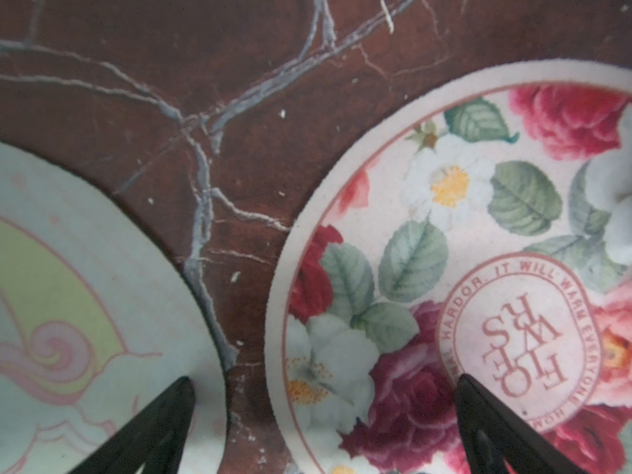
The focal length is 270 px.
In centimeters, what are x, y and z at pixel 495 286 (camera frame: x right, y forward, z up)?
(6.2, 9.0, -1.6)

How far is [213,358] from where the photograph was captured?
97mm

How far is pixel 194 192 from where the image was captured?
8.9 cm

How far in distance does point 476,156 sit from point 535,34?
3.8cm

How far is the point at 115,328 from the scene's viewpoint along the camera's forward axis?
0.313 feet

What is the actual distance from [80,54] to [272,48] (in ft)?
0.193

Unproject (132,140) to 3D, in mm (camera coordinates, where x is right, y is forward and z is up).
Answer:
(-59, 87, 29)

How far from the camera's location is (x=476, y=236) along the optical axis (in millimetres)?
87

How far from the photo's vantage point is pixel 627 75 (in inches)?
3.12

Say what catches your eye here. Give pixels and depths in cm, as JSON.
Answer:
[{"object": "pale pink-and-green coaster", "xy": [27, 287], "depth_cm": 9.4}, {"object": "rose-print coaster", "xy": [520, 205], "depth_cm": 8.6}]

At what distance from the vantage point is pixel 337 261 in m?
0.090

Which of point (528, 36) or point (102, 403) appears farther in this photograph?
point (102, 403)

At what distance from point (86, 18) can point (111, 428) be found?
13.1cm

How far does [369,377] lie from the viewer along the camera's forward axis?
0.318 ft

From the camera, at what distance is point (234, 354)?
9.9 cm

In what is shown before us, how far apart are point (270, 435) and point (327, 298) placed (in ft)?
0.191
